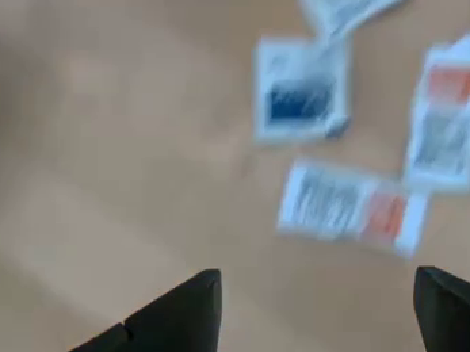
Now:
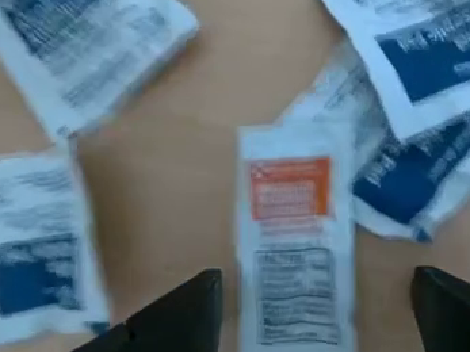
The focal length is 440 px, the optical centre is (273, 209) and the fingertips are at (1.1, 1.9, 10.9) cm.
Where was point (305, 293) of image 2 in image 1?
[446, 142]
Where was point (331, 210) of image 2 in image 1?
[469, 100]
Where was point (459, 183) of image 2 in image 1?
out of view
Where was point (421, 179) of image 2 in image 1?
out of view
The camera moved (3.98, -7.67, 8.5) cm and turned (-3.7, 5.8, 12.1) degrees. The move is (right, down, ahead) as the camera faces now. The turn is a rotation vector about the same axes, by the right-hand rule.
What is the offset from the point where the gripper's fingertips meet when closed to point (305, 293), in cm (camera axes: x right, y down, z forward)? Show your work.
In image 1: (446, 142)
Lens distortion: small
Corrected for the turn = (446, 142) rotated by (3.7, -5.8, -12.1) degrees = (378, 86)
Parallax in y = 86 - 293 = -207 px
Pixels from centre = 86 - 209 = -123 px
Depth = (focal length × move down - pixels from centre × move ahead) / parallax = (440 × (-7.67) - (-123) × 8.5) / (-207) = (-3374.8 - (-1045.5)) / (-207) = -2329.3 / (-207) = 11.3 cm
Right of the camera = (x - centre x) × depth / focal length = (305 - 273) × 11.3 / 440 = 0.8 cm
Down from the camera = (y - centre y) × depth / focal length = (293 - 209) × 11.3 / 440 = 2.2 cm
From the fingertips = (right, down, depth) - fingertips = (0.8, 2.2, 11.3) - (1.1, 1.9, 10.9) = (-0.3, 0.3, 0.4) cm
Between the fingers? yes
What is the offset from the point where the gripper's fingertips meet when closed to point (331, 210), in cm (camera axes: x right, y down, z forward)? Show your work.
In image 1: (469, 100)
Lens distortion: small
Corrected for the turn = (469, 100) rotated by (3.7, -5.8, -12.1) degrees = (392, 40)
Parallax in y = 40 - 210 = -170 px
Pixels from centre = 40 - 209 = -169 px
Depth = (focal length × move down - pixels from centre × move ahead) / parallax = (440 × (-7.67) - (-169) × 8.5) / (-170) = (-3374.8 - (-1436.5)) / (-170) = -1938.3 / (-170) = 11.4 cm
Right of the camera = (x - centre x) × depth / focal length = (331 - 273) × 11.4 / 440 = 1.5 cm
Down from the camera = (y - centre y) × depth / focal length = (210 - 209) × 11.4 / 440 = 0.0 cm
From the fingertips = (right, down, depth) - fingertips = (1.5, 0.0, 11.4) - (1.1, 1.9, 10.9) = (0.4, -1.9, 0.5) cm
Between the fingers? maybe
